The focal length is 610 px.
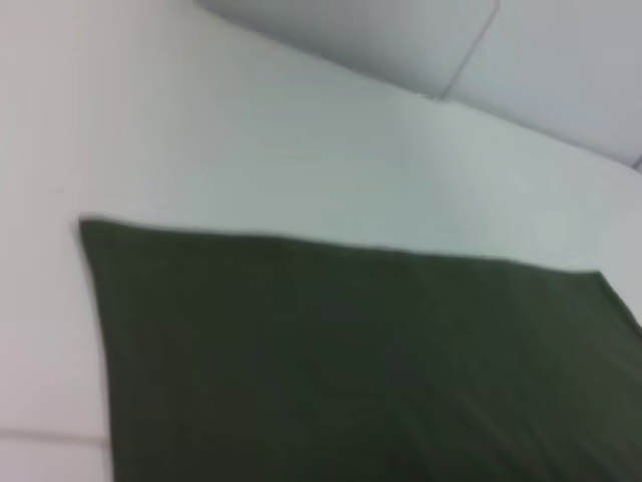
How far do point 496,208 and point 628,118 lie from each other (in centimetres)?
43.6

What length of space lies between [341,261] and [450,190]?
9.45 inches

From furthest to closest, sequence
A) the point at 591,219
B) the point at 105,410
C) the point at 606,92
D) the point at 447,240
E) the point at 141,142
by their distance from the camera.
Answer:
the point at 606,92
the point at 591,219
the point at 447,240
the point at 141,142
the point at 105,410

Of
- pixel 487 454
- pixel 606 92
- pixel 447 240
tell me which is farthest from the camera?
pixel 606 92

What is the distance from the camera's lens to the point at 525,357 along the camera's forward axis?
491mm

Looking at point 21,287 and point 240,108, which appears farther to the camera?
point 240,108

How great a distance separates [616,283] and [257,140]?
0.42m

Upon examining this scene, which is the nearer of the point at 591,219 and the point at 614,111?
the point at 591,219

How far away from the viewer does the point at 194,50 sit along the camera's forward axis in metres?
0.65

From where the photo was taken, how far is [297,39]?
79.5 centimetres

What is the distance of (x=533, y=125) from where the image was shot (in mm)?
946

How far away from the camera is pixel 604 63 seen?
2.944ft

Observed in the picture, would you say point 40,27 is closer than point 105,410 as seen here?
No

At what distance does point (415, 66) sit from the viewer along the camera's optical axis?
33.49 inches

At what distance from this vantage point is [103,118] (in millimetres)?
493

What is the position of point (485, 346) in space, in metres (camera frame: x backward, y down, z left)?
(-0.481, 0.080, -0.133)

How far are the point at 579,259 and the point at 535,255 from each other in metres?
0.07

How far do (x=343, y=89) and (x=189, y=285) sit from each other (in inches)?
17.16

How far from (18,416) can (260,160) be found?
0.32 m

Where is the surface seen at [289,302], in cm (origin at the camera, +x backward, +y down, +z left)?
(-42.2, 4.0, 1.7)

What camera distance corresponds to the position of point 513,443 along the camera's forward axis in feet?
1.36

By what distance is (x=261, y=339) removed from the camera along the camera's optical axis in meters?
0.39

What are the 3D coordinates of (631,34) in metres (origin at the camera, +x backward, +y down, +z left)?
(-0.871, -0.298, -0.448)
